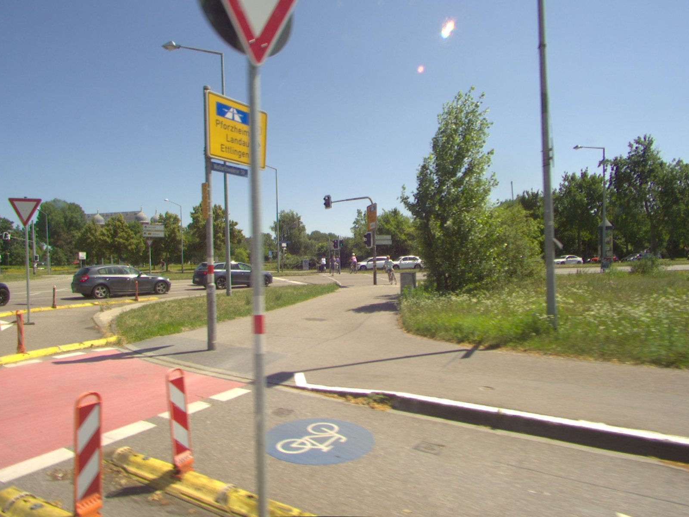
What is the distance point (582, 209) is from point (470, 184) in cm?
5881

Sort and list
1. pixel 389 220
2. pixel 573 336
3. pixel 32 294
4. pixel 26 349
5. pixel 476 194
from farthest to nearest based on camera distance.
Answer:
pixel 389 220 > pixel 32 294 > pixel 476 194 > pixel 26 349 > pixel 573 336

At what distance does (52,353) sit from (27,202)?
5944 mm

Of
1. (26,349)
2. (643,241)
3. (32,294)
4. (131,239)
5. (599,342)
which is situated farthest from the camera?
(643,241)

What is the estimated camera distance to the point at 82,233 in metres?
76.3

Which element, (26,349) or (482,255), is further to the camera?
(482,255)

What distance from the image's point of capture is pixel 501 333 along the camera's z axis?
285 inches

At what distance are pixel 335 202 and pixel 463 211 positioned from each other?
20.3m

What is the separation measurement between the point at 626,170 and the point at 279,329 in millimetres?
38191

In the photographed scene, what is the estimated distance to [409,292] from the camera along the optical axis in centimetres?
1177

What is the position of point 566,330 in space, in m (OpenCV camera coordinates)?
(3.61, 1.12, 7.07)

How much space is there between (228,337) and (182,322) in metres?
2.01

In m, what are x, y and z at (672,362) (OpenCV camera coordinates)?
(4.10, 1.26, 5.53)

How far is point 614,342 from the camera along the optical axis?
20.6 ft

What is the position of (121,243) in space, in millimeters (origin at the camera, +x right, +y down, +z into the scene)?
(-36217, -2349, 66682)

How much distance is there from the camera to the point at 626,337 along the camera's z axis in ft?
21.2

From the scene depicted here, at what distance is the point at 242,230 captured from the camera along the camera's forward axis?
203ft

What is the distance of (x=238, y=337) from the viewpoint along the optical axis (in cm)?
853

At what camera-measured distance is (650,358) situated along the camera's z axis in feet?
18.8

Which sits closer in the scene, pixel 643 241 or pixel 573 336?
pixel 573 336

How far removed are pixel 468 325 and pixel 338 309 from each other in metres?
5.73

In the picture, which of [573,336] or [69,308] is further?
[69,308]

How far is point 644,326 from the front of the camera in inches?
269
